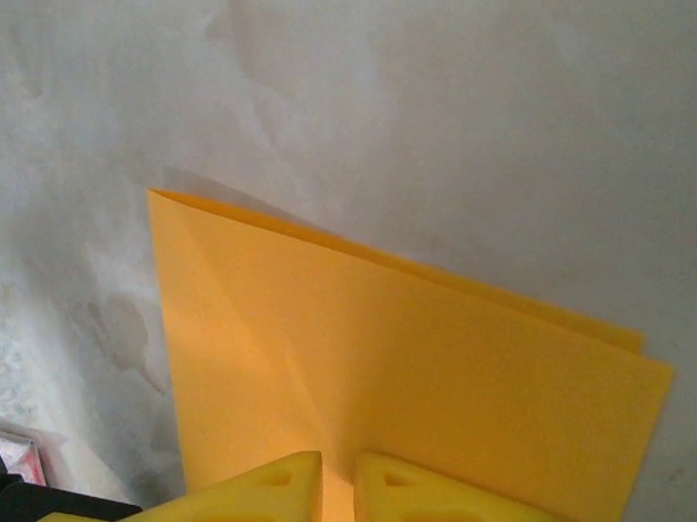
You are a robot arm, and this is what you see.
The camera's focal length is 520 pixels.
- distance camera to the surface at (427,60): 6.6 cm
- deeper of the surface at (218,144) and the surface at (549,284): the surface at (218,144)
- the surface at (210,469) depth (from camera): 13.2 cm
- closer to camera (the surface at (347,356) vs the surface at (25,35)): the surface at (347,356)
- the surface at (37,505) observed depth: 13.6 cm
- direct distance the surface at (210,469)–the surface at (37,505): 5.0 cm
